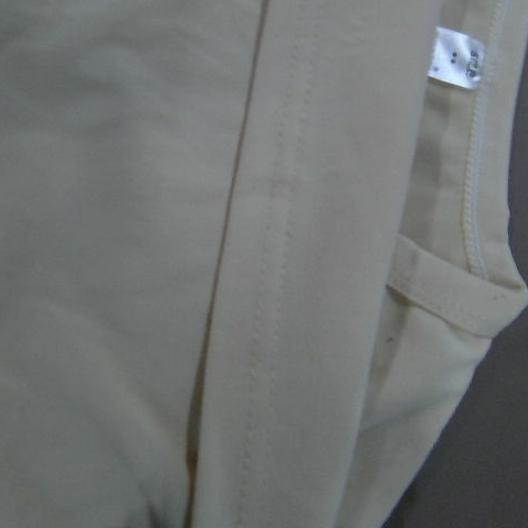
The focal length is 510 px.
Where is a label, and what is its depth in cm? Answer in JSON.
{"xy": [459, 54], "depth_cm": 18.7}
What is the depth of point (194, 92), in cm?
17.1
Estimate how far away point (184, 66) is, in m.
0.172
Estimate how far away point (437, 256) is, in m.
0.176
